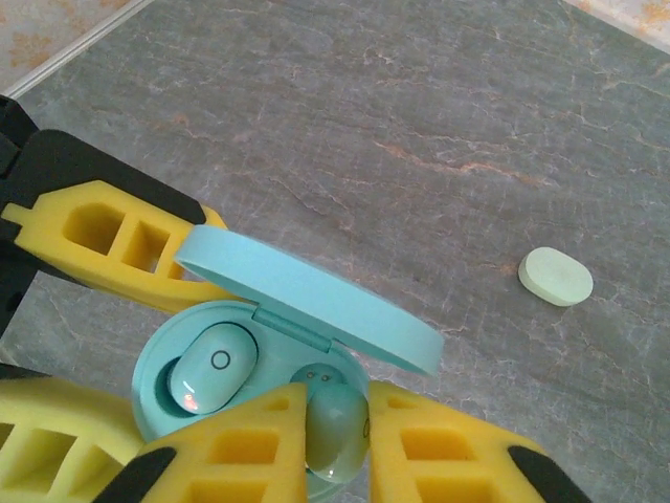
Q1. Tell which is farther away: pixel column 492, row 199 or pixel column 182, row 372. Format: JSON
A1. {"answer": "pixel column 492, row 199"}

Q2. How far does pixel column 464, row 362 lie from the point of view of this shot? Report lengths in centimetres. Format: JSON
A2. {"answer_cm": 35.2}

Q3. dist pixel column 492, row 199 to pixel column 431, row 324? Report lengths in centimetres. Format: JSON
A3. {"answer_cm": 14.3}

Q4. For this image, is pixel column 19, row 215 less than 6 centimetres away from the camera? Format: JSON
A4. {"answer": false}

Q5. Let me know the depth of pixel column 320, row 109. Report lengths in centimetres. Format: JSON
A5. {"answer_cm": 45.3}

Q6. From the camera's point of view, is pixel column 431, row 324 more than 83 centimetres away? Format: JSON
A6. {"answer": false}

